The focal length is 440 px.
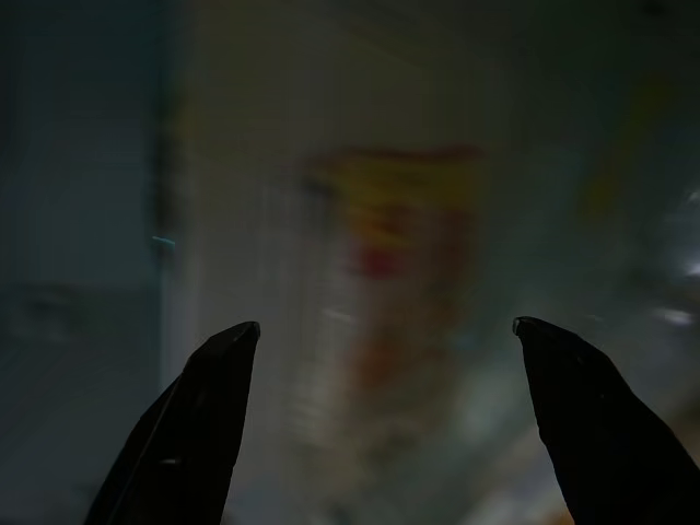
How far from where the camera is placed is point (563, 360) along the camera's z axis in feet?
0.29

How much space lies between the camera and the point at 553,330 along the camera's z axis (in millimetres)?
99

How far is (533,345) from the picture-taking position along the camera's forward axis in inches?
4.10
